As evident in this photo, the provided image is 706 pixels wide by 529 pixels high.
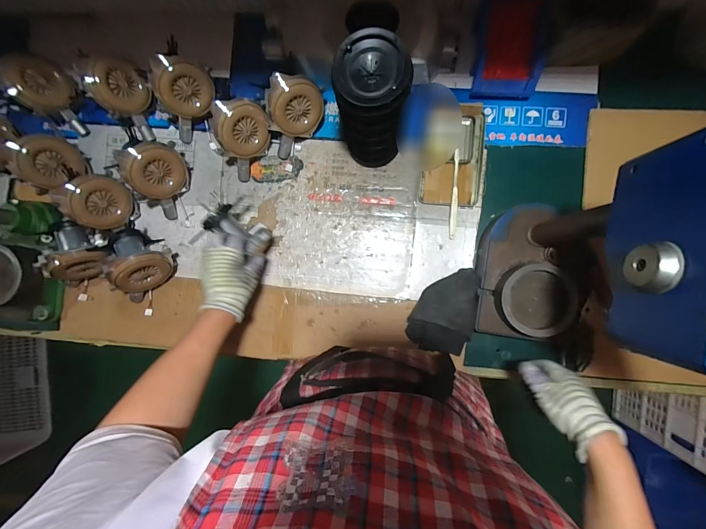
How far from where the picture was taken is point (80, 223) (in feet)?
1.88

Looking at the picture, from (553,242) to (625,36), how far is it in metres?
0.38

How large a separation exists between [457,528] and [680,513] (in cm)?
179.1

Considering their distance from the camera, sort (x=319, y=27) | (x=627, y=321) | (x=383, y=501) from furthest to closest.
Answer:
1. (x=319, y=27)
2. (x=627, y=321)
3. (x=383, y=501)

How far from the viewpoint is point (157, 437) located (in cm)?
29.4

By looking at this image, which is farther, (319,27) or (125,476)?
(319,27)

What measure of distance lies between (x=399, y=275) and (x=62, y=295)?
0.74 metres

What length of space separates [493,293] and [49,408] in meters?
1.99

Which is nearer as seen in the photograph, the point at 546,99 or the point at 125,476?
the point at 125,476

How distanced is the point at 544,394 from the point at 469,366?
7.75 inches

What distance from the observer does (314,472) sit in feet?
0.60

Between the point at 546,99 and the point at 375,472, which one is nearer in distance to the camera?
the point at 375,472

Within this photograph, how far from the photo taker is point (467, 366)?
1.975 feet

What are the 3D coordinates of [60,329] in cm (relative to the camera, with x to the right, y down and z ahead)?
(-64.6, 14.3, 66.2)

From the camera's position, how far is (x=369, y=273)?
62.3 centimetres

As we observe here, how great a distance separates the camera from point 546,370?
44.5 cm

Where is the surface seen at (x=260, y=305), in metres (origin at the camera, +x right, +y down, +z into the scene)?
(-0.195, 0.086, 0.635)

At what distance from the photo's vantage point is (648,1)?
496mm

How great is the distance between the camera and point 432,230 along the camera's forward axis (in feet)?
2.02

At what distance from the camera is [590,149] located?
59.1 centimetres

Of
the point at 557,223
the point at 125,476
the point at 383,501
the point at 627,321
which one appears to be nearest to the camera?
the point at 383,501

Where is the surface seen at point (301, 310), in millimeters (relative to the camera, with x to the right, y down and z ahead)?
(-109, 98, 633)

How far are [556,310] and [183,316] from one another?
29.21 inches
